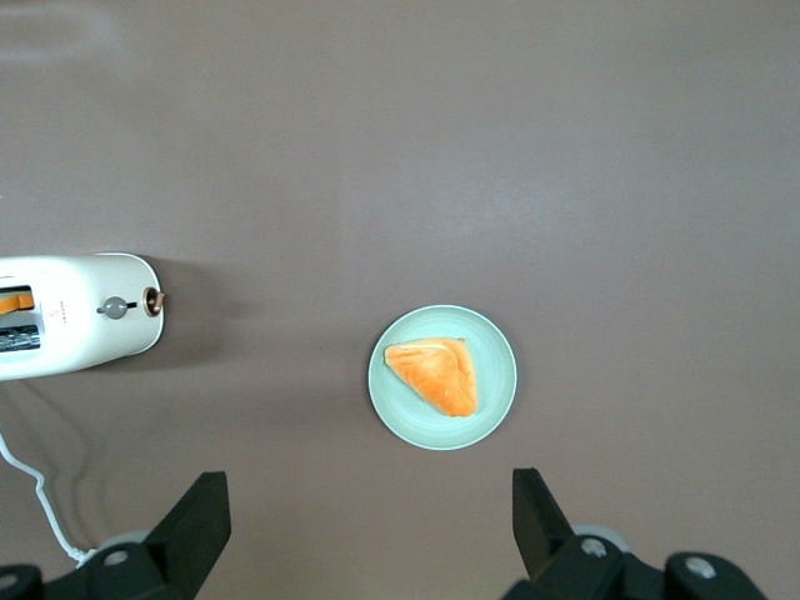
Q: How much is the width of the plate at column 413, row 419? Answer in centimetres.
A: 19.9 cm
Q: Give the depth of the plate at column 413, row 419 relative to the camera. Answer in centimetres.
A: 66.0 cm
